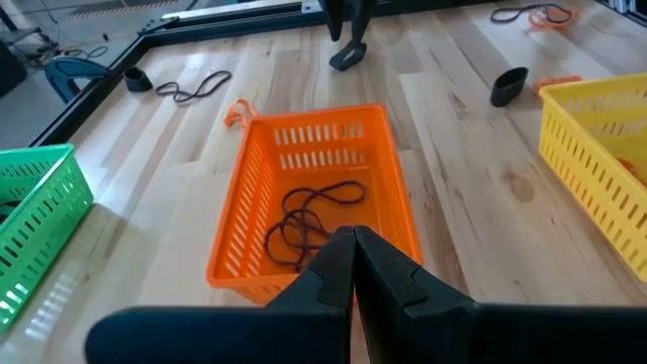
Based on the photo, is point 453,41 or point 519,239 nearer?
point 519,239

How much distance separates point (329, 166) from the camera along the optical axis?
292mm

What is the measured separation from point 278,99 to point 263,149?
14.4 cm

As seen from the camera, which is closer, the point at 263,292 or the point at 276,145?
the point at 263,292

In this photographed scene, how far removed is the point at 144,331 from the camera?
0.035 metres

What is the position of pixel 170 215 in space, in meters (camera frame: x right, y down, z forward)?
(-0.135, 0.027, 0.285)

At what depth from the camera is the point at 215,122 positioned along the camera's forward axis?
38.1 cm

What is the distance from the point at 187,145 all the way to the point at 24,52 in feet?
14.885

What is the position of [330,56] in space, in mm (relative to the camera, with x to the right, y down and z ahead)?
(6, -184, 466)

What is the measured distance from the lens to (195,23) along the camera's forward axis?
0.612m

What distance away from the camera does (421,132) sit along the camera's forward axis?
1.055ft

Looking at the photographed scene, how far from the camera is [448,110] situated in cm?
34.1

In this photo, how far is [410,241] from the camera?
0.170 metres

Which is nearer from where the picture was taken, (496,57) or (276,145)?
(276,145)

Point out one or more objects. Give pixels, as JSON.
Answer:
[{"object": "thin dark bands", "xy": [303, 217]}]

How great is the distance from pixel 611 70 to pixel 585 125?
15.3cm

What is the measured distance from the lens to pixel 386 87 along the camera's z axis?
1.272 ft

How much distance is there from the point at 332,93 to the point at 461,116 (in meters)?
0.150
